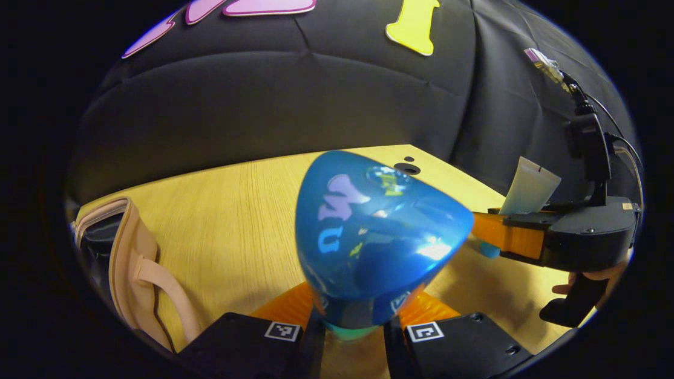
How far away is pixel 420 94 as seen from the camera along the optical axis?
370 mm

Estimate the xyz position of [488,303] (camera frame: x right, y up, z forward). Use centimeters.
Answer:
(14.0, -12.5, 10.9)

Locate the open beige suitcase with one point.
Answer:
(129, 261)

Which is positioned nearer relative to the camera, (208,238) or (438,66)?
(208,238)

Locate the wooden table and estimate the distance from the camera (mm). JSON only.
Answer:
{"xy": [229, 213], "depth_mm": 225}

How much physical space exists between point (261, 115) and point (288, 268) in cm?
27.1

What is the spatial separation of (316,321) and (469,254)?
7.34 inches

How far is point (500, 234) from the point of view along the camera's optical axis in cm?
12.4

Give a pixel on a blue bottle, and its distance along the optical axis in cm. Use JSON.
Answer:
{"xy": [374, 237], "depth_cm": 5.3}

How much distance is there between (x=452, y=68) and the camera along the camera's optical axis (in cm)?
34.4

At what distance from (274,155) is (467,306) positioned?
39.1cm

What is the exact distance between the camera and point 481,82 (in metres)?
0.39

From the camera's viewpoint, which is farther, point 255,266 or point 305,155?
point 305,155

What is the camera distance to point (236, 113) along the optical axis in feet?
0.88

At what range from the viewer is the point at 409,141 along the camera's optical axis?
458 mm

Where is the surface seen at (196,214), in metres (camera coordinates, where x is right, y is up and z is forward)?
(-0.197, -0.038, 0.216)

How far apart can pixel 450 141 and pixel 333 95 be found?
412mm

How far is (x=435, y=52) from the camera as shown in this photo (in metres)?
0.30

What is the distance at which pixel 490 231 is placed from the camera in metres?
0.14
